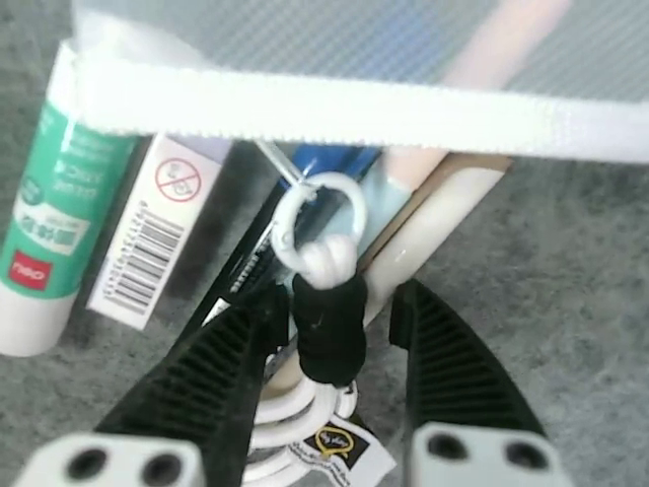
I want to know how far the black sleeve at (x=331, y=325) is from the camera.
roughly 10.6 centimetres
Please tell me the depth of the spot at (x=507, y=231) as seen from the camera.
roughly 11.3 centimetres
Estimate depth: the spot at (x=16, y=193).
roughly 11.8 centimetres
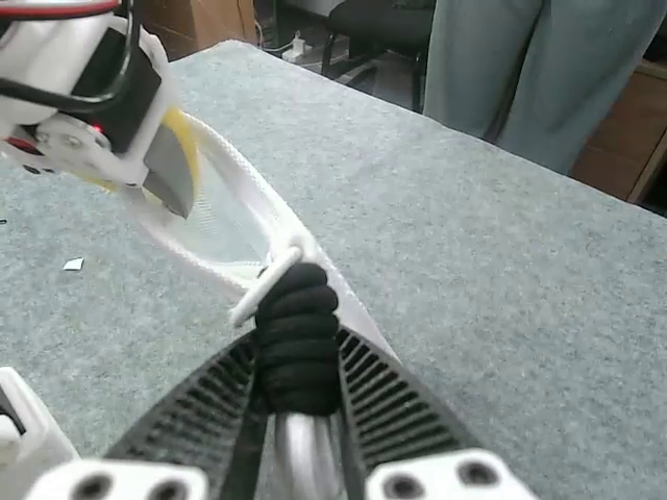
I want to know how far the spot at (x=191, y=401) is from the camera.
roughly 9.6 centimetres
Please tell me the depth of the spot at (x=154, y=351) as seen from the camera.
roughly 34.1 centimetres
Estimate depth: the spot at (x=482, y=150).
roughly 52.1 centimetres
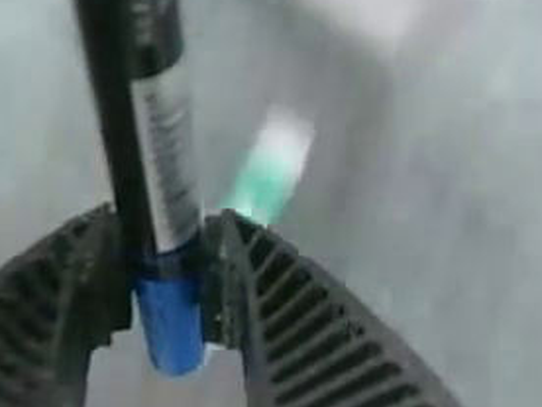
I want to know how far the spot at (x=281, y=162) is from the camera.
roughly 33.2 centimetres
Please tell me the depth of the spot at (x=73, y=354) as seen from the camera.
roughly 11.0 centimetres
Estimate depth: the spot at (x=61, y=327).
roughly 10.9 centimetres
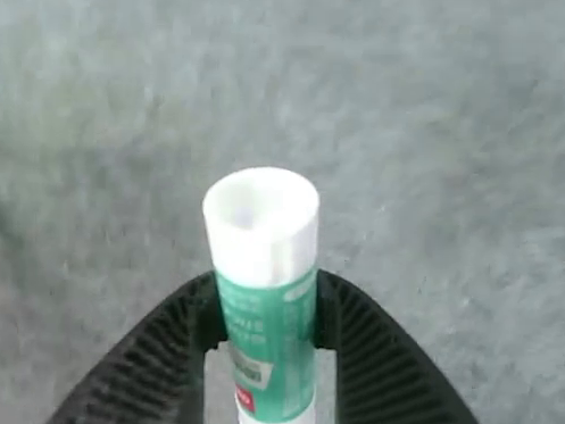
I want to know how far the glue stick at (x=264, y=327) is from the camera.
roughly 11.7 centimetres
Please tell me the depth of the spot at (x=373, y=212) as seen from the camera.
roughly 22.5 centimetres
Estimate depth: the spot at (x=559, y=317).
roughly 22.1 centimetres
